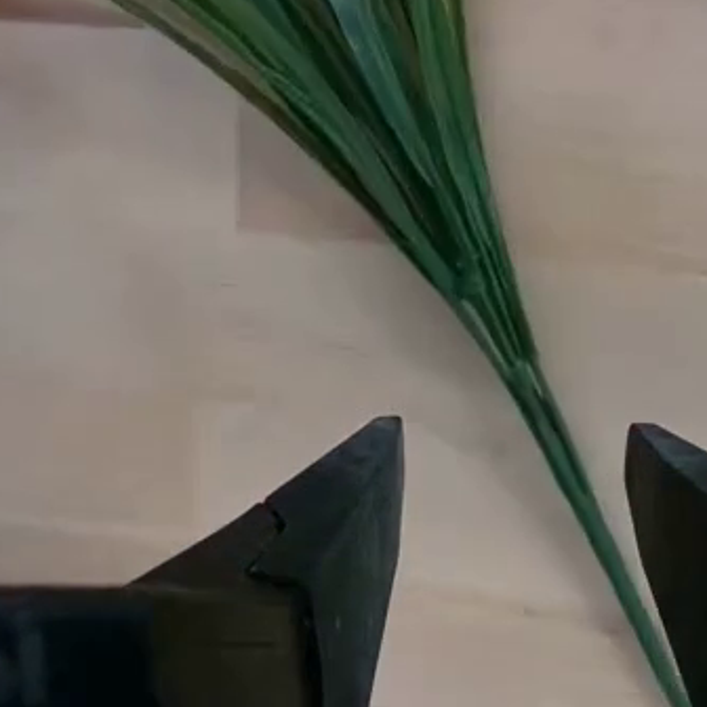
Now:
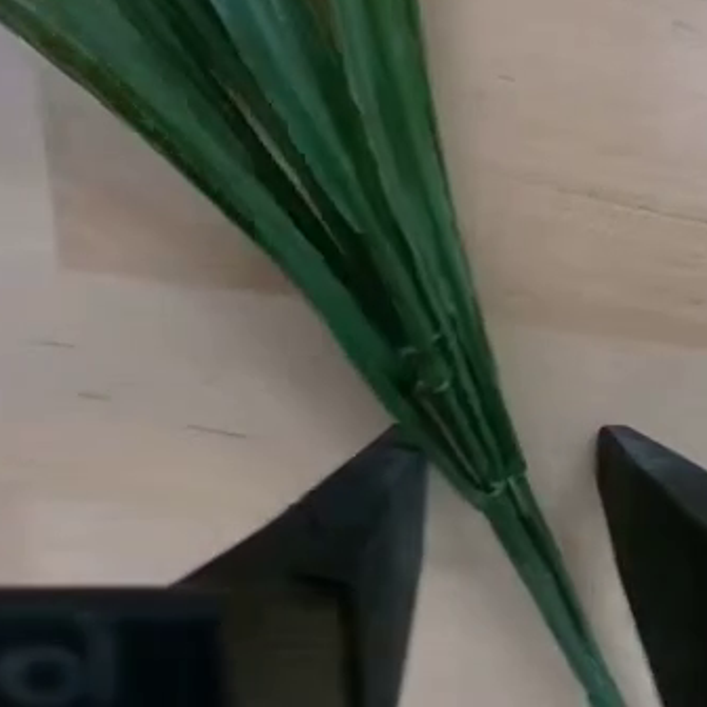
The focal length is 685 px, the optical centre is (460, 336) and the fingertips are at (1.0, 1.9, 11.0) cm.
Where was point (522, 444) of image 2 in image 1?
[536, 338]
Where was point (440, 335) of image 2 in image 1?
[479, 255]
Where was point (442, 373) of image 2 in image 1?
[479, 280]
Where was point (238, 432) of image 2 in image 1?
[350, 344]
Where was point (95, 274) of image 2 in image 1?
[261, 234]
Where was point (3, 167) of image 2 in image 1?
[204, 166]
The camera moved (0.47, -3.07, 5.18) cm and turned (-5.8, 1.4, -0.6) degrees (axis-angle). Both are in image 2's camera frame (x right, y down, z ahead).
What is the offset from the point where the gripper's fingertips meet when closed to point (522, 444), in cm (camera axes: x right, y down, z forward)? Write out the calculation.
In image 1: (536, 338)
Lens distortion: small
Without the rotation = (536, 338) rotated by (5.8, -1.4, 0.6) degrees = (520, 269)
Parallax in y = 269 - 444 = -175 px
Pixels from centre = 269 - 336 = -67 px
Depth = (focal length * move down - pixels from centre * move ahead) / parallax = (685 * (-3.07) - (-67) * 5.18) / (-175) = (-2102.95 - (-347.06)) / (-175) = -1755.89 / (-175) = 10.0 cm
Right of the camera = (x - centre x) * depth / focal length = (522 - 460) * 10.0 / 685 = 0.9 cm
Down from the camera = (y - centre y) * depth / focal length = (444 - 336) * 10.0 / 685 = 1.6 cm
Offset = (right, down, depth) - fingertips = (0.9, 1.6, 10.0) - (1.0, 1.9, 11.0) = (-0.1, -0.3, -1.0) cm
Between the fingers? yes
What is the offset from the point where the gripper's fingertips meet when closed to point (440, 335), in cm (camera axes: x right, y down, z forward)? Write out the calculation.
In image 1: (479, 255)
Lens distortion: small
Without the rotation = (479, 255) rotated by (5.8, -1.4, 0.6) degrees = (464, 184)
Parallax in y = 184 - 335 = -151 px
Pixels from centre = 184 - 336 = -152 px
Depth = (focal length * move down - pixels from centre * move ahead) / parallax = (685 * (-3.07) - (-152) * 5.18) / (-151) = (-2102.95 - (-787.36)) / (-151) = -1315.59 / (-151) = 8.7 cm
Right of the camera = (x - centre x) * depth / focal length = (440 - 460) * 8.7 / 685 = -0.3 cm
Down from the camera = (y - centre y) * depth / focal length = (335 - 336) * 8.7 / 685 = 0.0 cm
Offset = (right, down, depth) - fingertips = (-0.3, 0.0, 8.7) - (1.0, 1.9, 11.0) = (-1.3, -1.9, -2.3) cm
Between the fingers? no
